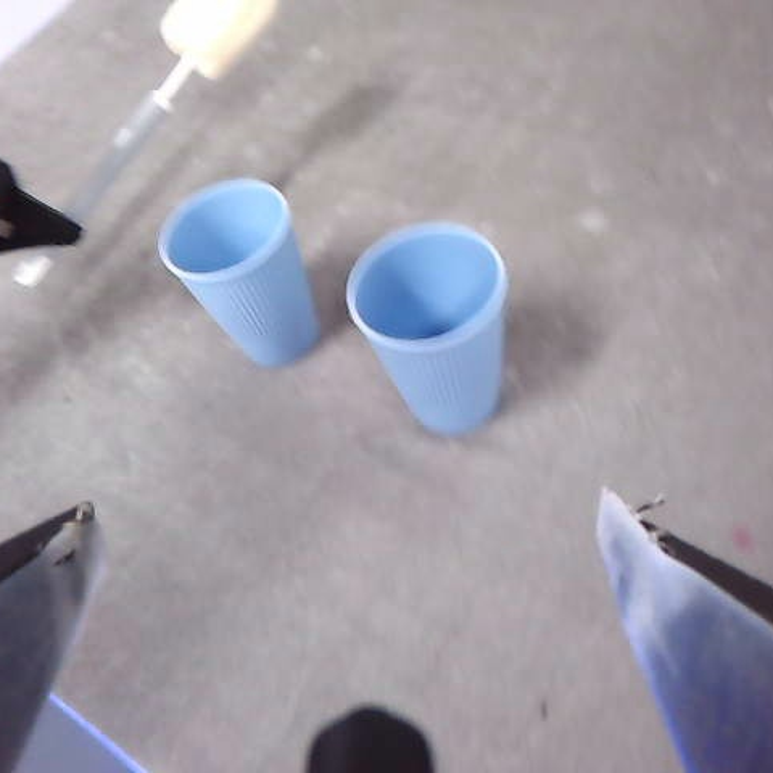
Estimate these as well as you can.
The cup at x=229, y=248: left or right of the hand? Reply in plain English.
The lateral correction needed for the cup at x=229, y=248 is to the left.

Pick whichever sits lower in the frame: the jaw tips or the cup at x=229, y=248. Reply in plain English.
The jaw tips are lower in the frame.

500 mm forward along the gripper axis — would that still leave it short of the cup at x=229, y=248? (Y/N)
N

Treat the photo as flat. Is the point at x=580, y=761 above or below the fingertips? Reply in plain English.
The point at x=580, y=761 appears below the fingertips in the photo.

